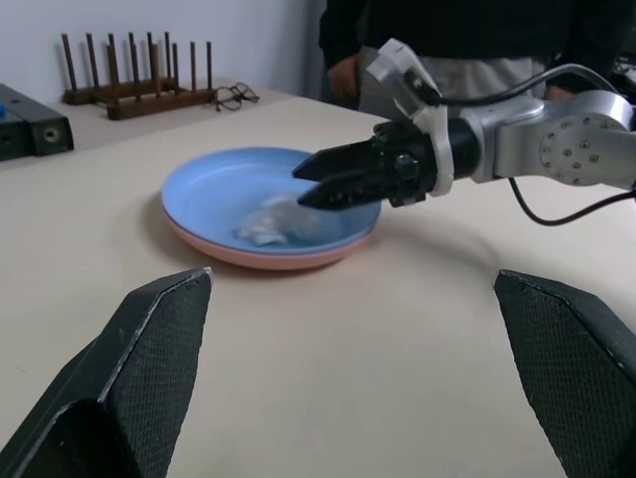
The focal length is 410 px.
Range to the surface at (571,438) (m)? Return JSON.
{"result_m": 0.072}
How much farther into the scene does the surface at (101,96) lie than the surface at (346,268) (m)? Return JSON.
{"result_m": 0.311}
Find the depth of the white crumpled scrap at (269,221). Give it in m. Return JSON.
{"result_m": 0.350}
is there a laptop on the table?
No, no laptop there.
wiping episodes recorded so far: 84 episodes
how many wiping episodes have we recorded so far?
84 episodes have been recorded so far.
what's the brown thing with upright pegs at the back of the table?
A wooden peg rack.
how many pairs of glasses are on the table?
There is one pair of glasses.
